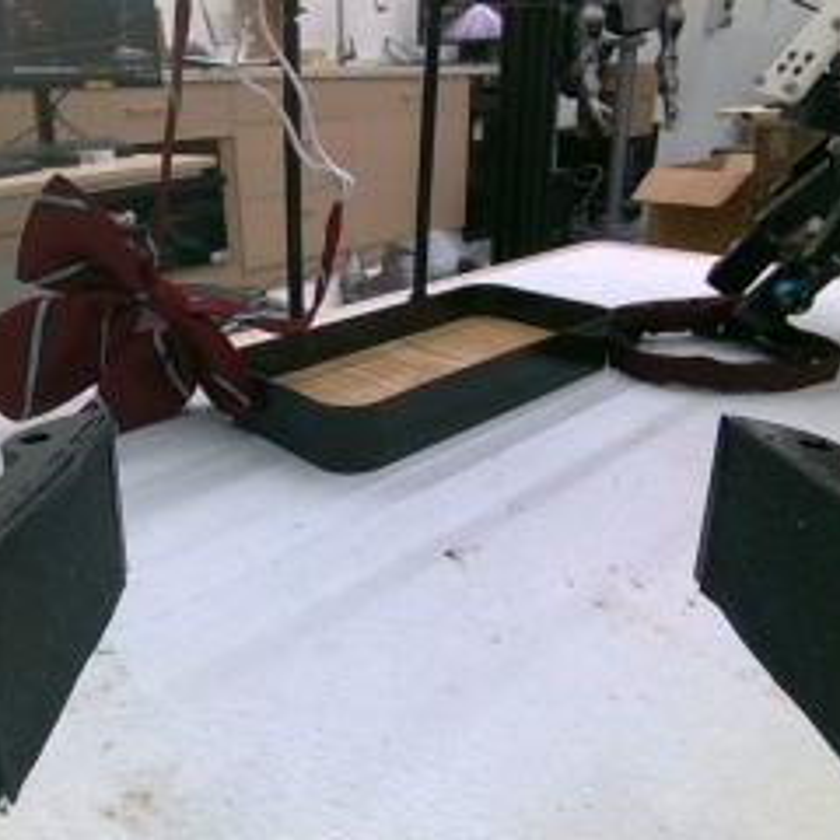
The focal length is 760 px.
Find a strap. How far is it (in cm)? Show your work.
Position in the image: (803, 362)
Opposite edges: (610, 343), (838, 343)
Span in the image = 838 - 610 = 228 px
Physical span: about 12.1 cm
Distance from the camera = focal length * physical span / span in the image = 760 * 12.1 / 228 = 40.3 cm
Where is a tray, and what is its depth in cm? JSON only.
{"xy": [414, 397], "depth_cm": 31.6}
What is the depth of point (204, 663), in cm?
21.4
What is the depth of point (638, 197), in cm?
218.5
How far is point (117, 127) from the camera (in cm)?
246.5
